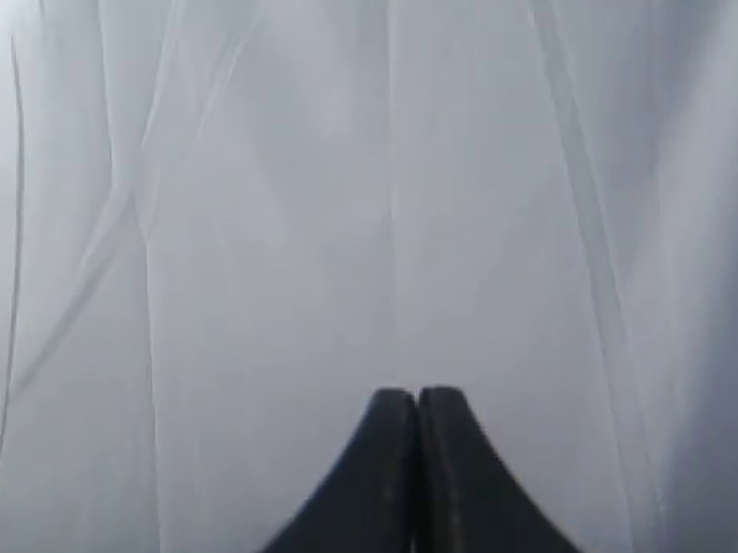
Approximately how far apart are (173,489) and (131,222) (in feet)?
0.878

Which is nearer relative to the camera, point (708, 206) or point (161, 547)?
point (708, 206)

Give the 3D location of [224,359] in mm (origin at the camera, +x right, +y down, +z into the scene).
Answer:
(-142, 82, 804)

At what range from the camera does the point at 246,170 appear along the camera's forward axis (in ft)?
2.569

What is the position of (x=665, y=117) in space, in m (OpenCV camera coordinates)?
(0.285, -0.153, 0.746)

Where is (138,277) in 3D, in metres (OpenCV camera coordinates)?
(-0.225, 0.000, 0.804)

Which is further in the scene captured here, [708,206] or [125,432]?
[125,432]

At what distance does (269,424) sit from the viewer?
0.806 m

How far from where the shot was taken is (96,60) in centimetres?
78.7

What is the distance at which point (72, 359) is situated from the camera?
0.820m

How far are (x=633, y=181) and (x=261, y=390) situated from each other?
1.368 ft

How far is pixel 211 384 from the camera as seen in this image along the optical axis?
0.808 metres

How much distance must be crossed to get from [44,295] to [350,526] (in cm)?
80.0

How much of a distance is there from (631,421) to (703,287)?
14.8 centimetres

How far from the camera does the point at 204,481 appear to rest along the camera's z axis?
819 mm

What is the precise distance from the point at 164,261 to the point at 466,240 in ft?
0.976

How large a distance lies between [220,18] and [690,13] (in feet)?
1.479

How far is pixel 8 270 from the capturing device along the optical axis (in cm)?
81.6

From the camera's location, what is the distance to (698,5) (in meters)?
0.736

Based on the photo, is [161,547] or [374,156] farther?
[161,547]

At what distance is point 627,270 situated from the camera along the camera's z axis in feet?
2.495
